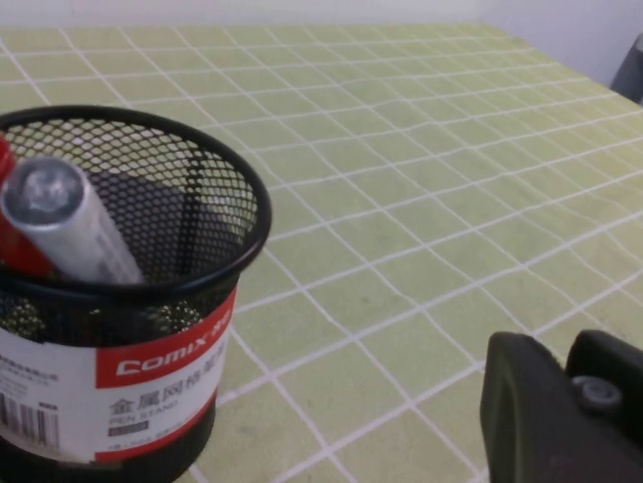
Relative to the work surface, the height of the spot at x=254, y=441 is 0.000 m.
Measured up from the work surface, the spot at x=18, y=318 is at 0.082 m.
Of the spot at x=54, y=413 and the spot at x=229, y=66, the spot at x=54, y=413 is higher.
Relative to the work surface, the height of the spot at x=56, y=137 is 0.090 m.
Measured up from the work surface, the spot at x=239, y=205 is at 0.089 m.
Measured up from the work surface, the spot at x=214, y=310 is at 0.080 m.
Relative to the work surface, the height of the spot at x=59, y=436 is 0.037 m.
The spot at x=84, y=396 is 0.057 m above the work surface.
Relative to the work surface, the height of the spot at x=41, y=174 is 0.134 m.
